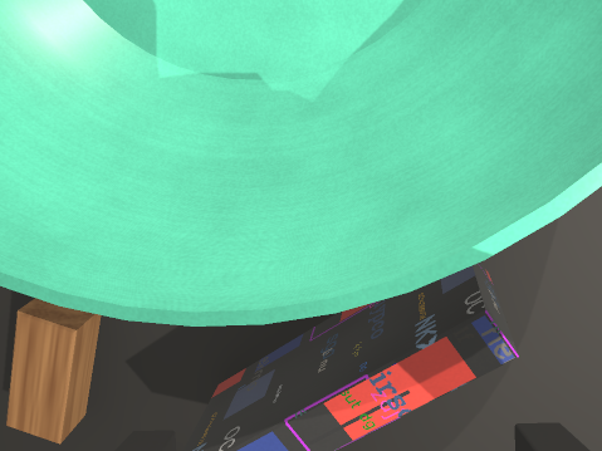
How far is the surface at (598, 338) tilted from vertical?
Approximately 90°

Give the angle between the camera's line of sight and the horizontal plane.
Approximately 69°

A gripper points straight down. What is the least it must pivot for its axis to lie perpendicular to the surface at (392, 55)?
Approximately 41°

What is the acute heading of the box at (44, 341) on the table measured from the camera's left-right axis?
Approximately 75°

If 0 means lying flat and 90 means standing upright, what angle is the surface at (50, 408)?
Approximately 0°

